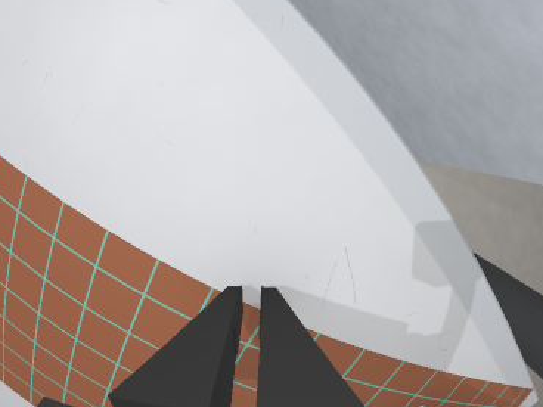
tool-frame planar end effector move to the point at (354, 99)	Right: 51 mm and up: 101 mm.
sideways move to the point at (167, 224)	Left: 44 mm.
lateral and vertical end effector move to the point at (28, 140)	Left: 136 mm and up: 84 mm.
